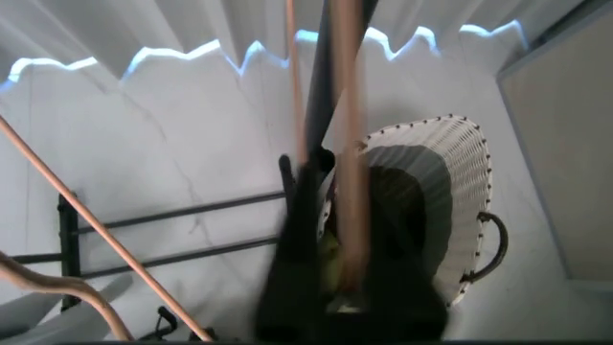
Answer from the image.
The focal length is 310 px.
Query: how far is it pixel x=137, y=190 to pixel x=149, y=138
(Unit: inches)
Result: My estimate is 7.2 inches.
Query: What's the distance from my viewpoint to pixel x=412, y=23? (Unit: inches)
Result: Approximately 41.7 inches.
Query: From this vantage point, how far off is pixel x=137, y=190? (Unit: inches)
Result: Approximately 40.6 inches.
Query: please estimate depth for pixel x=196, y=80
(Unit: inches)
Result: Looks like 44.2 inches.
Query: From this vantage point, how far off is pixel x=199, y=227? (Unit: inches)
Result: Roughly 40.1 inches from the viewpoint.
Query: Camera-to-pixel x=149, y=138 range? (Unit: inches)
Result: Maybe 42.1 inches.
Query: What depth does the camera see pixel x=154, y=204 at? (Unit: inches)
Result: Close to 40.3 inches.
